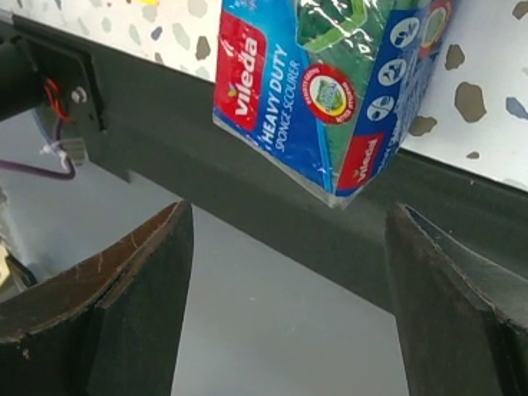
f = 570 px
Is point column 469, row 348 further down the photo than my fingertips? Yes.
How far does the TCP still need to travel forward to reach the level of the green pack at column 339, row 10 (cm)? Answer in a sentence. Counting only the direction the gripper points, the green pack at column 339, row 10 is ahead of the jaw tips by 7.8 centimetres.
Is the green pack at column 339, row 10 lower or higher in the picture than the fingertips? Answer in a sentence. The green pack at column 339, row 10 is higher in the picture.
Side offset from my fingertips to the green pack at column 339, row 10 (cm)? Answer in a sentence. The left/right displacement of the green pack at column 339, row 10 relative to the tool tip is 1.7 centimetres to the right.
